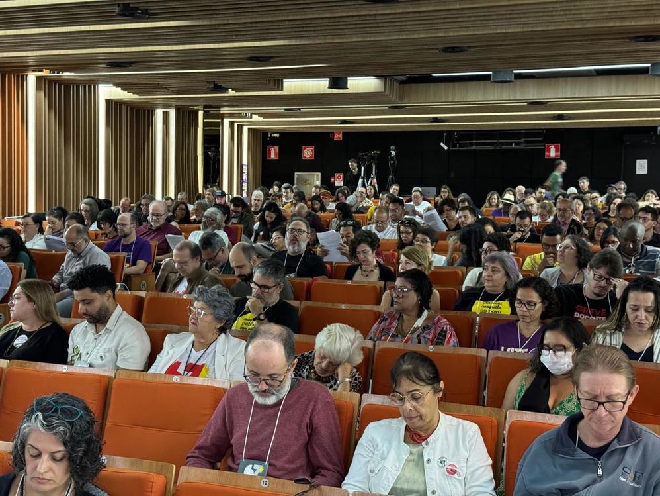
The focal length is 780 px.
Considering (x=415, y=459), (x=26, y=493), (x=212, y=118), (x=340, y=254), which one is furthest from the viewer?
(x=212, y=118)

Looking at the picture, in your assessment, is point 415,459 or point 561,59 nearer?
point 415,459

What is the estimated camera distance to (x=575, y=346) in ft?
12.0

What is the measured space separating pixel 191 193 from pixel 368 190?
17.0ft

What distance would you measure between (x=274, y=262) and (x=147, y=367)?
1039mm

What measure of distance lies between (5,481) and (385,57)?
9.07 metres

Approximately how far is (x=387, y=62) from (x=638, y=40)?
11.7 ft

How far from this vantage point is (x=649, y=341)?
4.29 meters

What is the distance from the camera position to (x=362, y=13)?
7.89 meters

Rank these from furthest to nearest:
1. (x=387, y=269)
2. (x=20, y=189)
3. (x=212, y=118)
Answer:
(x=212, y=118)
(x=20, y=189)
(x=387, y=269)

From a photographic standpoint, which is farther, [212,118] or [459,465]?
[212,118]

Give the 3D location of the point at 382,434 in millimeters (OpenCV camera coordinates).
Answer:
(209, 738, 3113)

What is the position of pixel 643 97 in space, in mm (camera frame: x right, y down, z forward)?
(6180, -2963, 15477)

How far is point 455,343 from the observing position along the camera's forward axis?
472 cm

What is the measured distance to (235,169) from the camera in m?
24.2

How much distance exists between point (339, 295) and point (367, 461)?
326cm

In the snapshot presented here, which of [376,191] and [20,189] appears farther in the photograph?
[376,191]

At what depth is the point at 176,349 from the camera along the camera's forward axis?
4387 millimetres

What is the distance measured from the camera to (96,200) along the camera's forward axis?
12.6 meters

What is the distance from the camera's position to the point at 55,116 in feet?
47.9

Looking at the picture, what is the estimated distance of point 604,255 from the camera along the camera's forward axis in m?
5.21

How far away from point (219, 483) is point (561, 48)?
27.9 feet

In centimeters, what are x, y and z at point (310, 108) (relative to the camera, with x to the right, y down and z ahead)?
(-48, -341, 1927)
